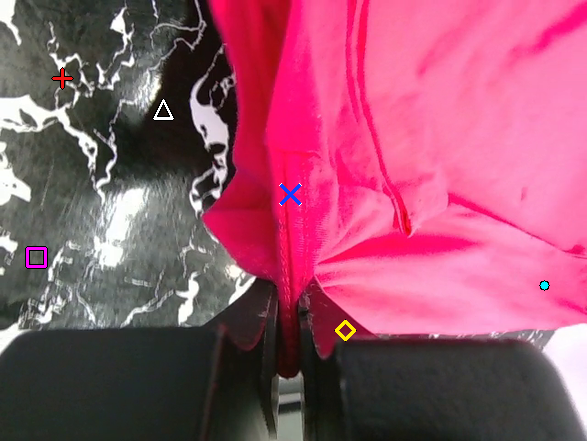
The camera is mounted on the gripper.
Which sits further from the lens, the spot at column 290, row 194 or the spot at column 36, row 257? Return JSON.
{"result": "spot at column 36, row 257"}
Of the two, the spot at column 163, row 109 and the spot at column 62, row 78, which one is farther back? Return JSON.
{"result": "spot at column 163, row 109"}
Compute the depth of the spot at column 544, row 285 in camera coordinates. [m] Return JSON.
{"result_m": 0.316}
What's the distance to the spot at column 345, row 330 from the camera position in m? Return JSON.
{"result_m": 0.079}
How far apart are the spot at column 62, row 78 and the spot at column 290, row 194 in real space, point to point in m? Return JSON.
{"result_m": 0.103}
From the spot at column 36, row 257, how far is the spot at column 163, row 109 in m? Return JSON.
{"result_m": 0.091}
